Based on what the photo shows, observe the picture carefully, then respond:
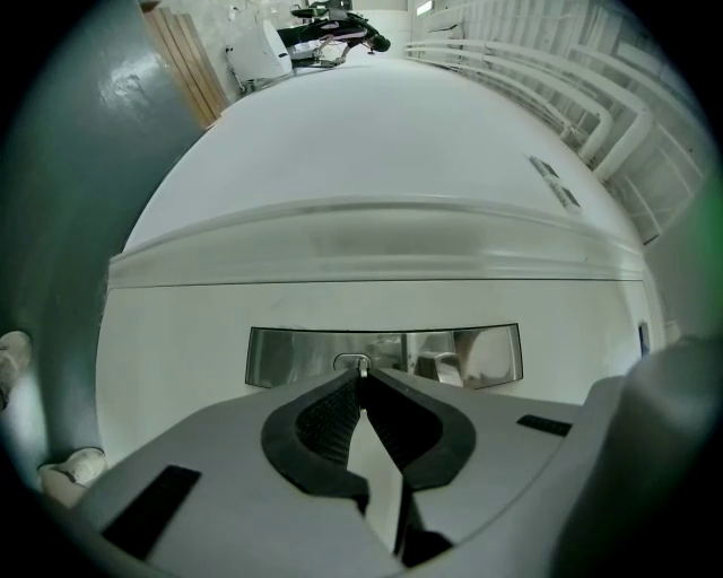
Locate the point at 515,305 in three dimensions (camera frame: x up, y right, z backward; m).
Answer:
(-0.024, 0.201, -0.176)

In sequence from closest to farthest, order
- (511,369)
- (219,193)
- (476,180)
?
(511,369), (476,180), (219,193)

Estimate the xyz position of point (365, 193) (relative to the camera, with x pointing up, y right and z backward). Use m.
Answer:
(0.125, 0.007, -0.212)

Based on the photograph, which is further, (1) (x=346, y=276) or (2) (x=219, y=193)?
(2) (x=219, y=193)

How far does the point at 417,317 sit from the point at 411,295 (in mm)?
26

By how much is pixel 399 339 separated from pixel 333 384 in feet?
0.337

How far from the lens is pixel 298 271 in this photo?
203 mm

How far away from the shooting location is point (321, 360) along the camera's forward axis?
16.6 centimetres

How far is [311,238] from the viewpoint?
0.205 m

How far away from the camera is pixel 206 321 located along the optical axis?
19.6cm

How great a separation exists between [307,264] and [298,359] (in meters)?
0.111

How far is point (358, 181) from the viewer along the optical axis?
0.750 ft

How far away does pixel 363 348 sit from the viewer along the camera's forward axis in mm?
168

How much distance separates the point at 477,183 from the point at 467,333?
255mm

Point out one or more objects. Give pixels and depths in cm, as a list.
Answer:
- shiny lock plate (287, 357): 17.0 cm
- white door (372, 225): 20.2 cm
- keyhole (346, 362): 16.4 cm

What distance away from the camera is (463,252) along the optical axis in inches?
7.60

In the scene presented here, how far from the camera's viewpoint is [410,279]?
197 millimetres

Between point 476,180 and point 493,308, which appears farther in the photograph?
point 476,180
